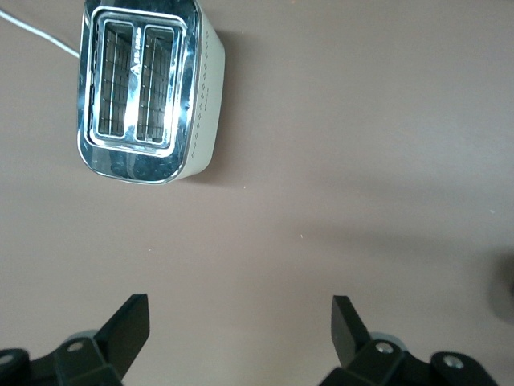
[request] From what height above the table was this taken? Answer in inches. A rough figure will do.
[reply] 23
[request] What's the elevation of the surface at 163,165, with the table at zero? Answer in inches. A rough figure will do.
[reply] 7
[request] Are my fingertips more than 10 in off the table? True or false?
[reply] true
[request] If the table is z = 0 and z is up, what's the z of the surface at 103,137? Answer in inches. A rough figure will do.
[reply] 7
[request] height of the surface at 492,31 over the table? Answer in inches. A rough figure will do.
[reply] 0
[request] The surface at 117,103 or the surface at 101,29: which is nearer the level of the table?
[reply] surface at 117,103
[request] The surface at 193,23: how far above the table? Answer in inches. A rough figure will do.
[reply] 7
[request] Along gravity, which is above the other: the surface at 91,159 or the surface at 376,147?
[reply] surface at 91,159
